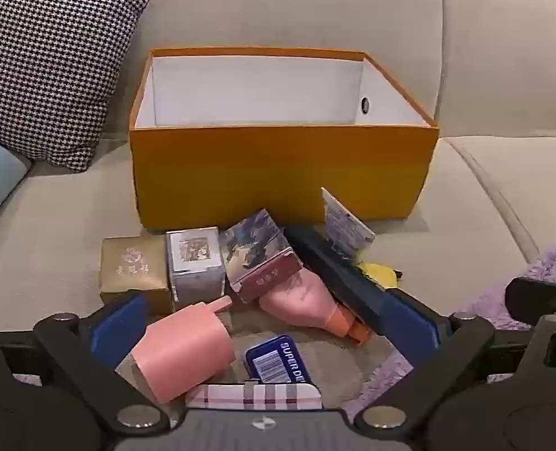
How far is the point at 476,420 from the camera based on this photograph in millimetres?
58

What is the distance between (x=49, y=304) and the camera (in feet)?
1.091

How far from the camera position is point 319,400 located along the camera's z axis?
0.293 m

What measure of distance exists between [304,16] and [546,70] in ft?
1.541

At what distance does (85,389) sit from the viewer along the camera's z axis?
67 mm

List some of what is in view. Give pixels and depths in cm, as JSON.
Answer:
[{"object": "open orange box", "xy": [284, 169], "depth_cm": 37.5}, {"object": "white box", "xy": [194, 261], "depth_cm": 33.6}, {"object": "maroon carton", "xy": [262, 256], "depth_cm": 33.1}, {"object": "blue tin", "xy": [278, 359], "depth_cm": 32.4}, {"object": "gold box", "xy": [133, 270], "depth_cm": 32.2}]

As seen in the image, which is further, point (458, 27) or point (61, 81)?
point (458, 27)

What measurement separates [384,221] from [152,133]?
0.267 metres

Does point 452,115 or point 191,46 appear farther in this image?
point 452,115

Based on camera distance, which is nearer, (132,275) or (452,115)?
(132,275)

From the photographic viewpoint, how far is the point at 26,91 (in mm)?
395

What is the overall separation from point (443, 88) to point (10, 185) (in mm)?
638

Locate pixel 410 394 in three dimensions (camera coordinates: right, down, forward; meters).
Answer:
(0.024, 0.031, 0.070)

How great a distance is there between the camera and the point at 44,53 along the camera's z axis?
0.389 meters

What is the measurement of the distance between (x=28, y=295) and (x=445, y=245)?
0.434 metres

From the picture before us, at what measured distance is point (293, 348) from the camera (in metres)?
0.330

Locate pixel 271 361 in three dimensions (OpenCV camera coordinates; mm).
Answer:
(-5, 110, 323)

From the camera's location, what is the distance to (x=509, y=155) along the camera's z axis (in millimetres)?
591
